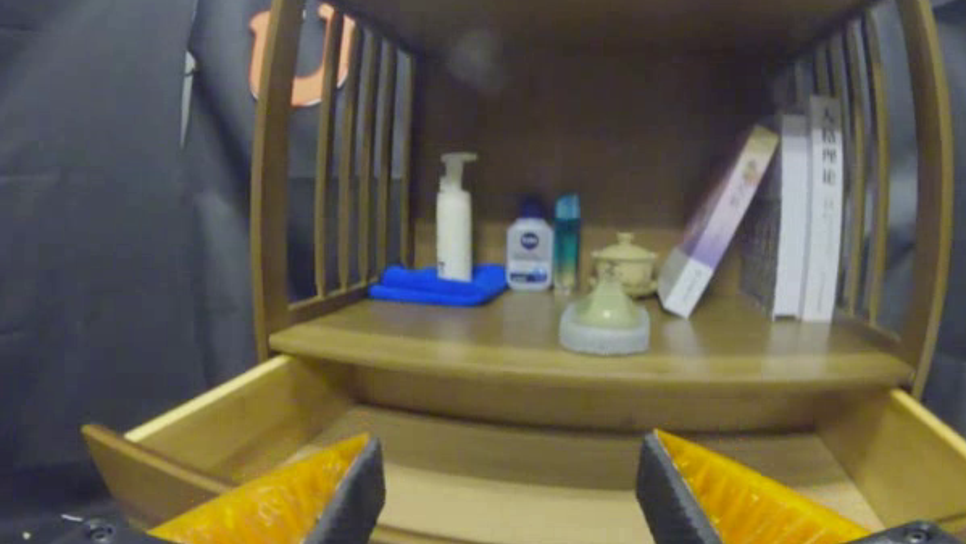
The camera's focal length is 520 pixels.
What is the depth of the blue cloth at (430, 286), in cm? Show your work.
True span ≈ 16.6 cm
Edges: (369, 287), (507, 285)
Span in pixels = √((507 − 369)² + (287 − 285)²) = 138 px
Depth = focal length × true span ÷ span in pixels = 520 × 16.6 ÷ 138 = 62.6 cm
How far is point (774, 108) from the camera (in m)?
0.627
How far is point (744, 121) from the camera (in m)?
0.638
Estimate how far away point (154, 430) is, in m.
0.238
